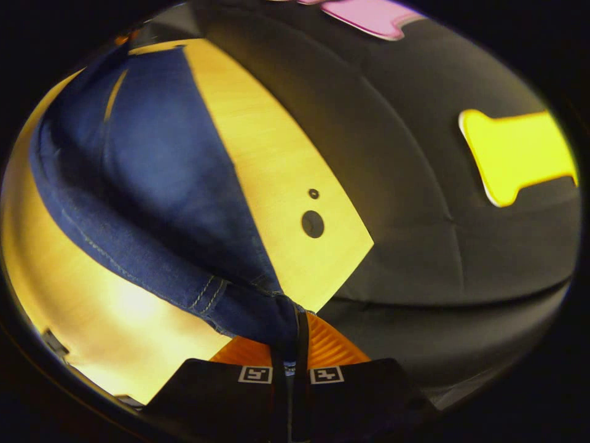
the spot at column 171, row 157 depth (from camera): 0.23 meters
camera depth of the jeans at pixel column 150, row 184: 0.20 meters
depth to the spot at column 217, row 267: 0.24 meters
